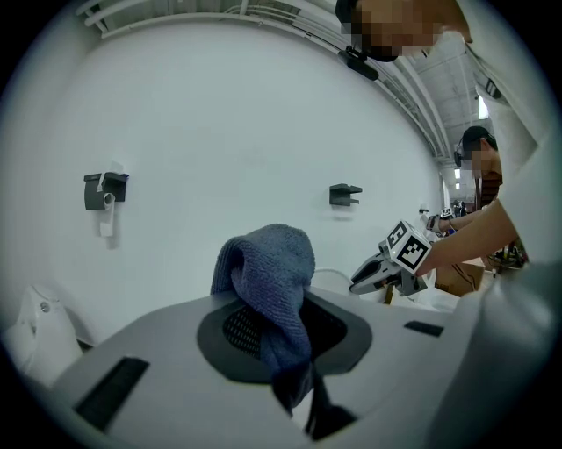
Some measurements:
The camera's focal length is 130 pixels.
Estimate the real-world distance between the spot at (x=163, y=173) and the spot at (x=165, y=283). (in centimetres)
about 44 centimetres
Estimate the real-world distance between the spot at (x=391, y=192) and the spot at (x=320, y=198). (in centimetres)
about 84 centimetres
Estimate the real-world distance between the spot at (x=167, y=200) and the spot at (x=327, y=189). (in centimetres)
about 74 centimetres
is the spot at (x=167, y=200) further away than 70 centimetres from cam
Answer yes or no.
no
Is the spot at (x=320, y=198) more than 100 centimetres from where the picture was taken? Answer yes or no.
no
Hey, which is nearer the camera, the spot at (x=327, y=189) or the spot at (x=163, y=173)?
the spot at (x=163, y=173)
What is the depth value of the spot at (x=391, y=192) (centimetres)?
about 96 centimetres
